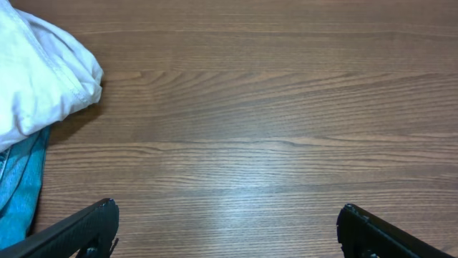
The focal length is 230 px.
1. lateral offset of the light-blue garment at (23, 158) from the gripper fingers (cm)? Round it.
left 26 centimetres
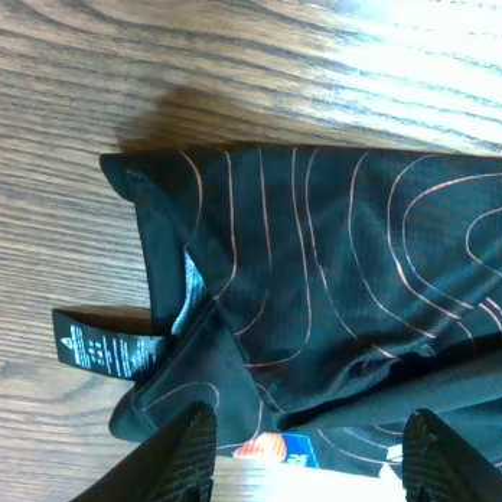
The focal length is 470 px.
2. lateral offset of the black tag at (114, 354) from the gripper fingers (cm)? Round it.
left 8 centimetres
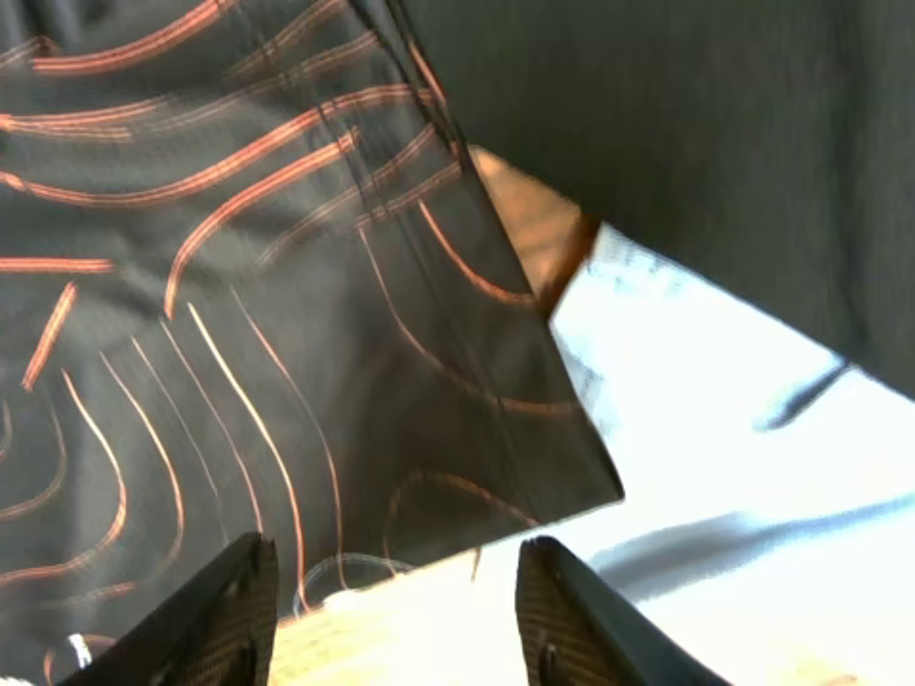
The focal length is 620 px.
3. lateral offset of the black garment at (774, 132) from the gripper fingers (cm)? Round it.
right 7 centimetres
